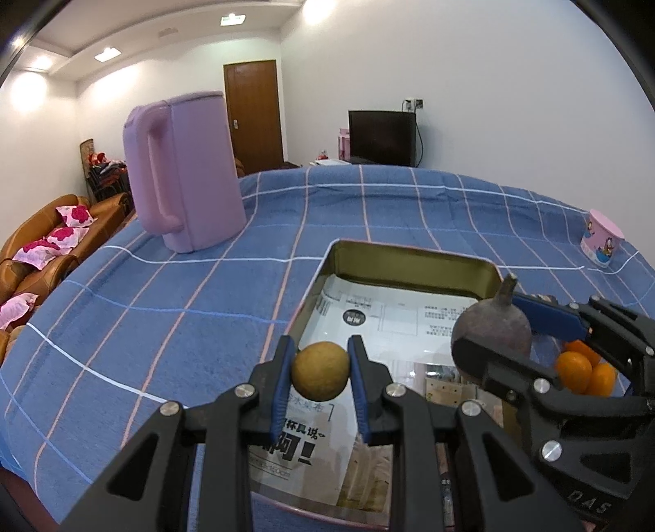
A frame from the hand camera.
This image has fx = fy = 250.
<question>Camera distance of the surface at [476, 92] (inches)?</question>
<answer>34.0 inches</answer>
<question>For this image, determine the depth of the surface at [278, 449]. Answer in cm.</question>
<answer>11.4 centimeters</answer>
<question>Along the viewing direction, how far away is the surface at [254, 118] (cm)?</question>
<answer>339.5 centimeters</answer>
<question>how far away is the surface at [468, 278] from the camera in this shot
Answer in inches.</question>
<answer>7.8 inches</answer>
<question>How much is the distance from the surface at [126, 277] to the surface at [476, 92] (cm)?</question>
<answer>161.3 centimeters</answer>
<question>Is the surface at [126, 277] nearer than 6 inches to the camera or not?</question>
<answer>No</answer>
